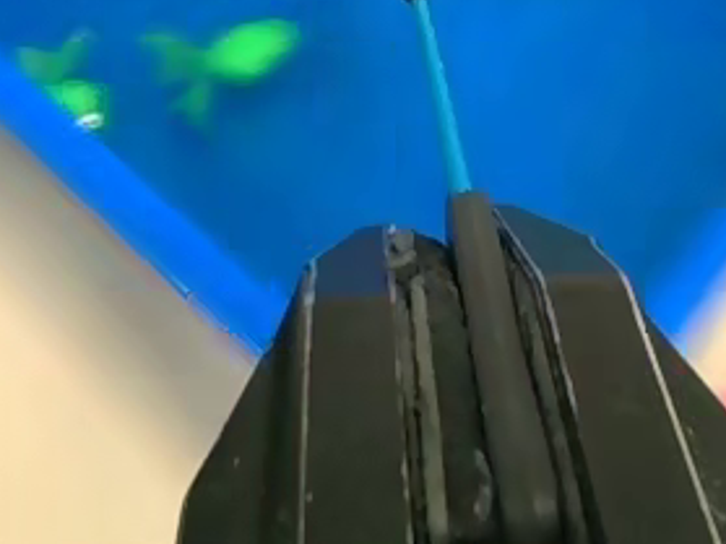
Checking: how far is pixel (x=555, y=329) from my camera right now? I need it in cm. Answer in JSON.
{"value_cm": 6.8}
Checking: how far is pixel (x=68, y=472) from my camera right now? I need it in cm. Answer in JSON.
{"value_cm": 23.3}
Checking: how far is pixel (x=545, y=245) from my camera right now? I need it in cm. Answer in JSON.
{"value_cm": 7.8}
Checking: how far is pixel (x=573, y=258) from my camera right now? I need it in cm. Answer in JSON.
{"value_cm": 7.5}
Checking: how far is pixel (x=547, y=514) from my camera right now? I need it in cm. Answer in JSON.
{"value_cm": 6.0}
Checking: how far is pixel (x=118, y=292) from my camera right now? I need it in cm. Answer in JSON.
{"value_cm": 24.8}
